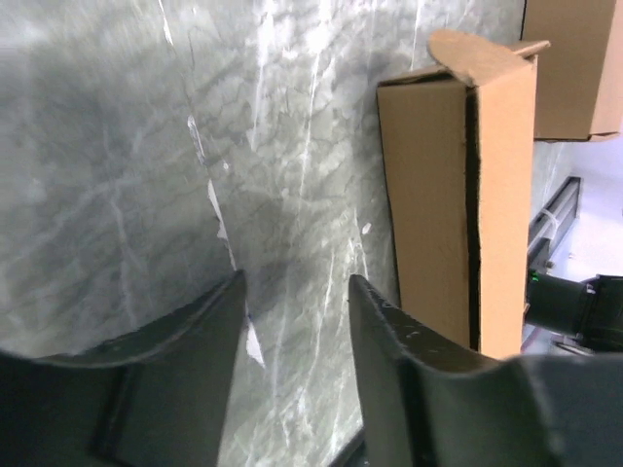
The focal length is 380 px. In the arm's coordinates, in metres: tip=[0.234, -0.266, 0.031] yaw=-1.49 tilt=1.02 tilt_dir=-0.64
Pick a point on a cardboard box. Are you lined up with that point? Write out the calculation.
Cardboard box: pixel (458, 119)
Going straight down, the gripper lands at: (263, 271)
Offset right in the picture ≈ 0.057 m
Offset up in the picture ≈ 0.064 m
Picture right, in the arm's axes = (cos(yaw), sin(yaw)) = (cos(-1.49), sin(-1.49)) = (0.081, -0.997)
Picture up, in the arm's axes = (-sin(yaw), cos(yaw)) = (0.997, 0.081)
Move = offset right × picture right + offset up × picture up = 0.057 × (0.081, -0.997) + 0.064 × (0.997, 0.081) = (0.068, -0.052) m
Target = tip + move = (0.234, -0.266) + (0.068, -0.052) = (0.302, -0.318) m
Distance to move = √(0.068² + (-0.052)²) = 0.086 m
Lined up (within 0.02 m)? 0.086 ≥ 0.02, so no
